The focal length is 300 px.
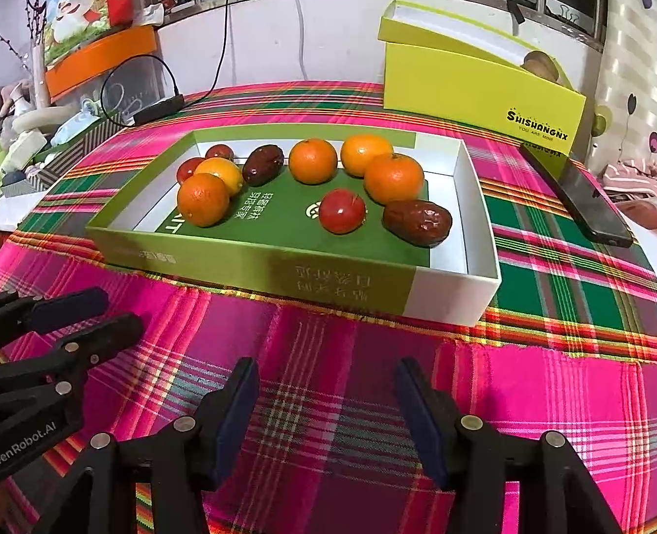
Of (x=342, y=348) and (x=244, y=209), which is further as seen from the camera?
(x=244, y=209)

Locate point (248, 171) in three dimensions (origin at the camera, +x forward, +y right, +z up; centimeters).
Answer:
(21.4, -6.0, 7.3)

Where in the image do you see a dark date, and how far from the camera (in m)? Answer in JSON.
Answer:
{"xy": [417, 222], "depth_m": 0.160}

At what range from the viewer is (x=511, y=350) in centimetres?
12.6

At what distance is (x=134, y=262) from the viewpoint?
167 millimetres

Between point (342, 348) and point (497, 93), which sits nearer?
point (342, 348)

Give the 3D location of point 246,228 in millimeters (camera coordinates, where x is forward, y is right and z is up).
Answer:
(192, -53, 26)

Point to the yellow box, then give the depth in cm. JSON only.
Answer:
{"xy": [479, 92], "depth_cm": 29.7}

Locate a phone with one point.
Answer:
[581, 200]

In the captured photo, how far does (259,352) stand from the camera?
0.134 metres

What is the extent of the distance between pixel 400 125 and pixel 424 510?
35.1cm

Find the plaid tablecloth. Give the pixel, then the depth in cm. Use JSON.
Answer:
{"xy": [547, 401], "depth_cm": 10.6}

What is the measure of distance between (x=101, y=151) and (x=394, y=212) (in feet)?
1.615

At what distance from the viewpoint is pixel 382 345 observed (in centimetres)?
13.3

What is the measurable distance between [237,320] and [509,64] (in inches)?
15.56

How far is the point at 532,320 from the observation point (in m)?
0.136

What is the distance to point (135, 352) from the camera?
134 millimetres

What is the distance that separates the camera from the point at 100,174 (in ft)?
0.987

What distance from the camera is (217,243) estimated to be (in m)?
0.133

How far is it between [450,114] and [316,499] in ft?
1.357

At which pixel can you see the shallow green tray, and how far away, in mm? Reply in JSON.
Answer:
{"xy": [253, 266], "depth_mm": 139}
